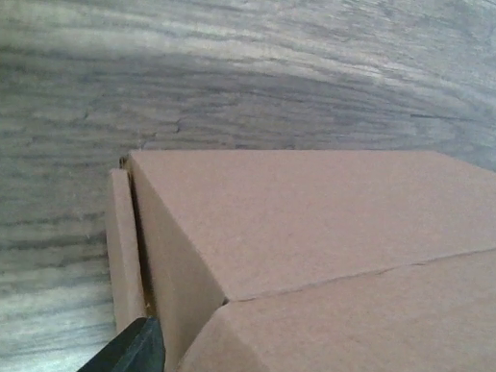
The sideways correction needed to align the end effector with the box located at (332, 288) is 2.0 cm right.
